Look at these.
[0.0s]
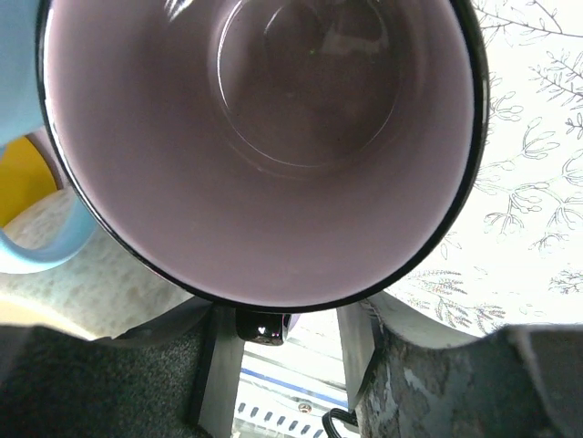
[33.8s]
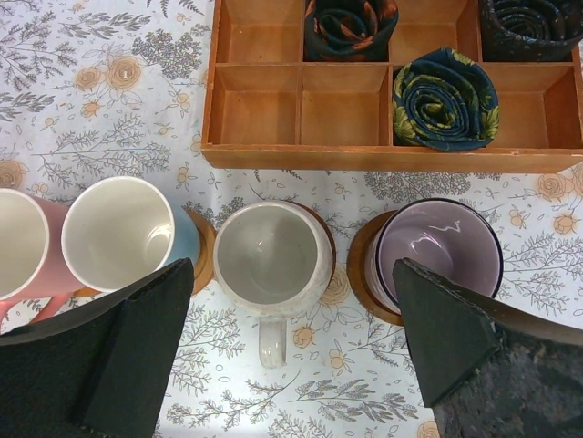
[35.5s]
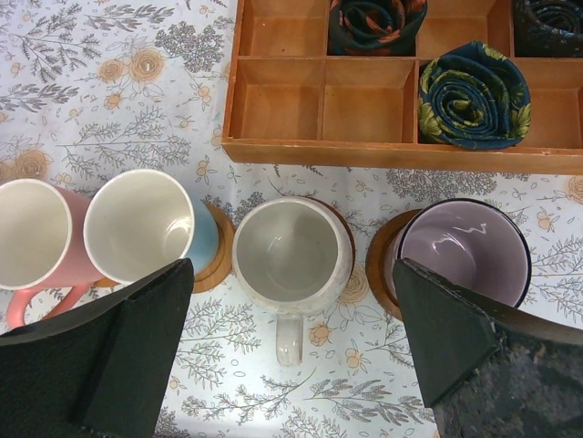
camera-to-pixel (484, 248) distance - 290 mm
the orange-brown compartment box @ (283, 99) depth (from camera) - 372 mm
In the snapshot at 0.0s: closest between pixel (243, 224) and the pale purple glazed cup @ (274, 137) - pixel (243, 224)
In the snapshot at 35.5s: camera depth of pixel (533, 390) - 63 mm
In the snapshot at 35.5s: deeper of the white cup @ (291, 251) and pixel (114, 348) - the white cup @ (291, 251)
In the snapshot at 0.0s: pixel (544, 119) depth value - 140 mm
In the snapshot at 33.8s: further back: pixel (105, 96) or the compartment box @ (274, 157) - pixel (105, 96)
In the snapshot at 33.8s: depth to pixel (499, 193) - 350 mm
